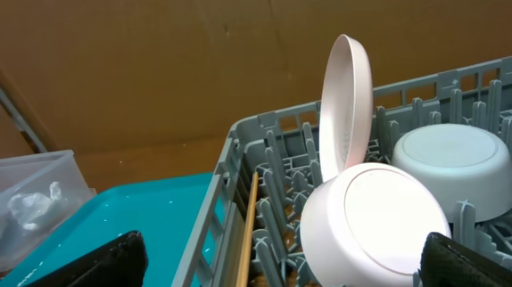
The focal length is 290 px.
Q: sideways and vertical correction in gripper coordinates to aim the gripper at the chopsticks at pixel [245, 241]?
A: left: 1.7 inches and down: 6.8 inches
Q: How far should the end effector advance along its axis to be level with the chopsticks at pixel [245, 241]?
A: 7.2 inches
